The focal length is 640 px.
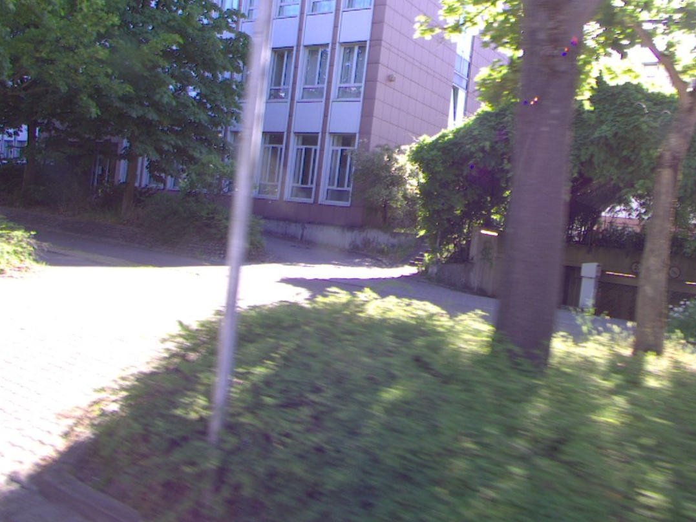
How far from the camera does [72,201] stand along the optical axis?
2742cm

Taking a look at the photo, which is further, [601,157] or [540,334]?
[601,157]

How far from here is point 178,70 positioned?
68.0ft

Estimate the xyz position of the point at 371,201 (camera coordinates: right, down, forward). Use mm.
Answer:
(851, -2010, 22328)

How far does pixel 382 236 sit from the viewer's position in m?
23.4

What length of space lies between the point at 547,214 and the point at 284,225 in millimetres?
22857

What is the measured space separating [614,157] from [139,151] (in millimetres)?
12973

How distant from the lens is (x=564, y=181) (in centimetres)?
383

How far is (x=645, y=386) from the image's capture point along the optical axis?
4231 millimetres

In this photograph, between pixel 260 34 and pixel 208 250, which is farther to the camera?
pixel 208 250

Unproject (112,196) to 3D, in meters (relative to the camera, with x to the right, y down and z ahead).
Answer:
(-8.51, -2.26, 24.07)

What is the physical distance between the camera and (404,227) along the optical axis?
26310mm

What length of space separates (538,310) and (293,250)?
18460 mm

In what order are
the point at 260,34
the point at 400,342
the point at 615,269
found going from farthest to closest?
the point at 615,269
the point at 400,342
the point at 260,34

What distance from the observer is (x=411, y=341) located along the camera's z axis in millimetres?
4161

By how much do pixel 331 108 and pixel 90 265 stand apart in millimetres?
14624

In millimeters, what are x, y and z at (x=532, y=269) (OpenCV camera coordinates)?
(1133, 47, 3833)

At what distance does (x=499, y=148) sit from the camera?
54.6ft

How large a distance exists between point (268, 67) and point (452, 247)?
18.0 metres

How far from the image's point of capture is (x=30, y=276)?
10206 millimetres

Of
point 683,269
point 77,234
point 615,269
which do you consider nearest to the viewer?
point 77,234

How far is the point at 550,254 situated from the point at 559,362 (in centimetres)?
90
